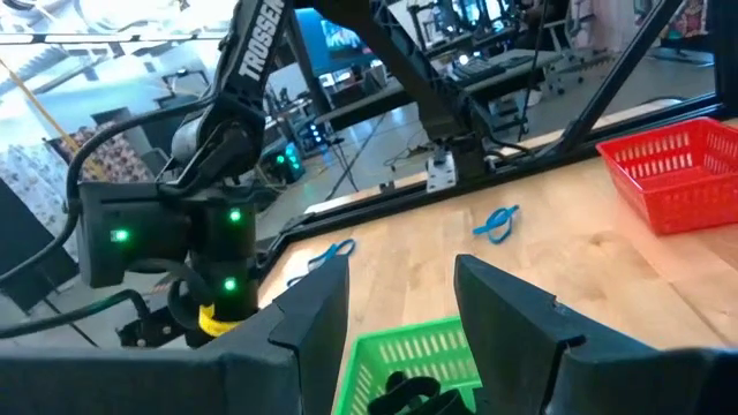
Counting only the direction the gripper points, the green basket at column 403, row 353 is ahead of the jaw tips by 0.139 meters.
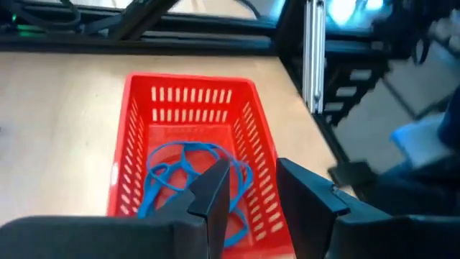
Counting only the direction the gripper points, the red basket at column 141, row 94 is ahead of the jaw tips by 0.109 meters.
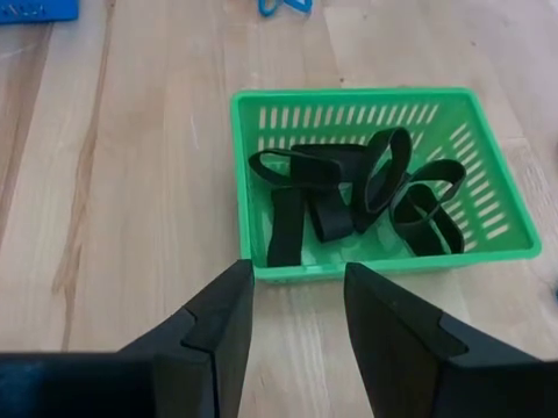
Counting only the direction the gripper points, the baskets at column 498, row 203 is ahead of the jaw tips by 0.101 meters.
